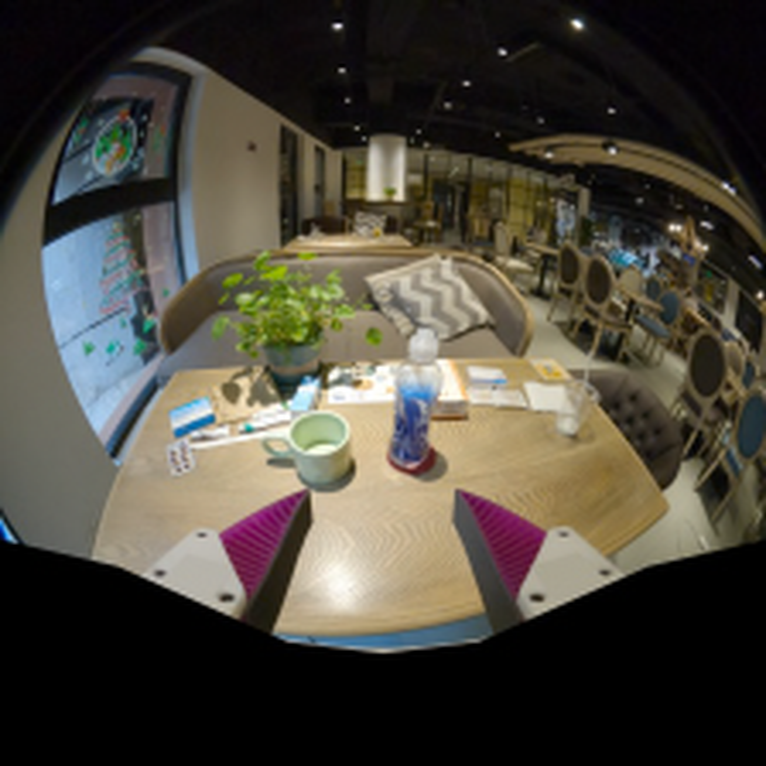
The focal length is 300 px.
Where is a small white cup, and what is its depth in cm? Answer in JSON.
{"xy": [316, 442], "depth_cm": 52.6}
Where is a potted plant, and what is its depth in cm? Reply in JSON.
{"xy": [288, 316], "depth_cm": 57.1}
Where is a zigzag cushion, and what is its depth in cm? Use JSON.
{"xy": [439, 299], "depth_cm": 139.1}
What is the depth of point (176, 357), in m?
1.12
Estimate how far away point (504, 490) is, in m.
0.46
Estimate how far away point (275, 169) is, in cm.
269.0
